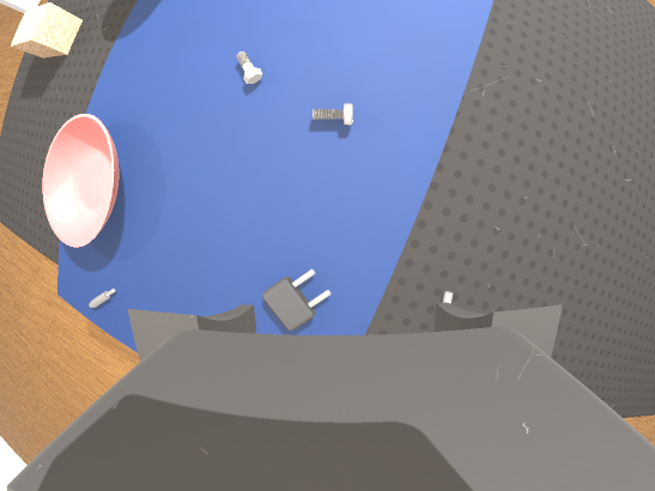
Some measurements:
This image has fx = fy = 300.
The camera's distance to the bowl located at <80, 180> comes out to 22.5cm.
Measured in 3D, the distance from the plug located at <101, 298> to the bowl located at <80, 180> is 11.9cm.
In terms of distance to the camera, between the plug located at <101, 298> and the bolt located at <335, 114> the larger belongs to the plug.
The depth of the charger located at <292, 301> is 21.2cm.
